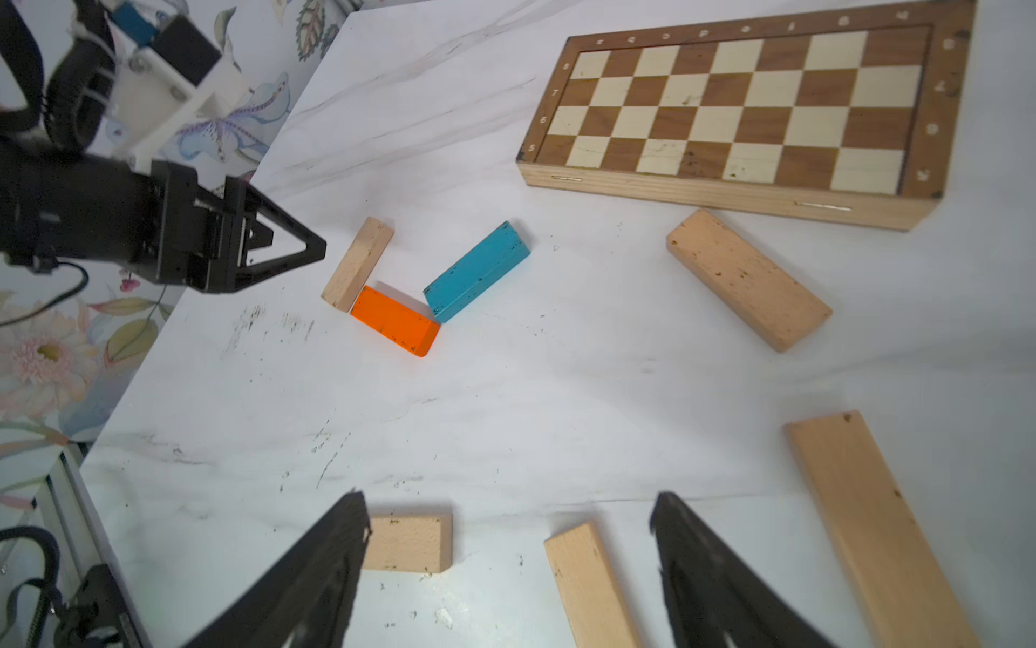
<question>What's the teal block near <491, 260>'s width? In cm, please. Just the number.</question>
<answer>3.2</answer>
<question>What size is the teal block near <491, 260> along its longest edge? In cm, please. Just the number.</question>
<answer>8.8</answer>
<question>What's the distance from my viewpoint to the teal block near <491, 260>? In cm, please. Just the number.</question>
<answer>28.5</answer>
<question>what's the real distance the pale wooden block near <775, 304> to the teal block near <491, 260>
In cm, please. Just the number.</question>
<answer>18.5</answer>
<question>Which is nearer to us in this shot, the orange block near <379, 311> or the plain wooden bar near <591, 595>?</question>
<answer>plain wooden bar</answer>
